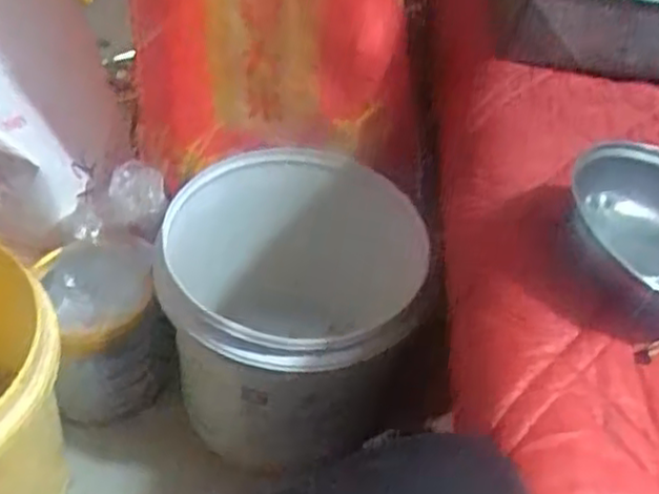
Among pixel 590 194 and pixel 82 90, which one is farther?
pixel 82 90

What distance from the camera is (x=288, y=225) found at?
87.8 centimetres

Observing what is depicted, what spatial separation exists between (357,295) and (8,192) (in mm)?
435

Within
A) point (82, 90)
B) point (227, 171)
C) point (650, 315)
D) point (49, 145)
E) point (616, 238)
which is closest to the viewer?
point (650, 315)

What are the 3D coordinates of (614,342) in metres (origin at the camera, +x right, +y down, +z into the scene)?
(0.178, 0.060, 0.474)

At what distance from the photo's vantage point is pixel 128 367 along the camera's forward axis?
0.814m

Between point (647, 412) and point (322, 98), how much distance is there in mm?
575

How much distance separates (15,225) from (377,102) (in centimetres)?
46.2

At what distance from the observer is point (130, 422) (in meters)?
0.881

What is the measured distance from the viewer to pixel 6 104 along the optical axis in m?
0.898

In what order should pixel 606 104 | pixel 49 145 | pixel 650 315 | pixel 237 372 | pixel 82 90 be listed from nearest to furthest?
pixel 650 315
pixel 606 104
pixel 237 372
pixel 49 145
pixel 82 90

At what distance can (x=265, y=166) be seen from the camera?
34.39 inches

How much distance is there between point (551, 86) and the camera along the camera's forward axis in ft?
2.153

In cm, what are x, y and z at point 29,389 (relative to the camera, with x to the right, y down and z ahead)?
(-25.4, 12.1, 67.0)

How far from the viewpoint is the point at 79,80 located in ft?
3.866

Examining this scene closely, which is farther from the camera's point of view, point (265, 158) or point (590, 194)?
point (265, 158)

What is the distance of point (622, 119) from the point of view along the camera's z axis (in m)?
0.655

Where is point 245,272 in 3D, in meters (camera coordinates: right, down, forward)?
(-0.092, 0.028, 0.855)

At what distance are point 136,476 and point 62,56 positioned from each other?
2.042 feet

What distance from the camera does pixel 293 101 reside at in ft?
2.965

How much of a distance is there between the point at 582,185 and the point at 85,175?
24.68 inches

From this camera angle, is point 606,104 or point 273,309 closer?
point 606,104

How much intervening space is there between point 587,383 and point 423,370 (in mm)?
228
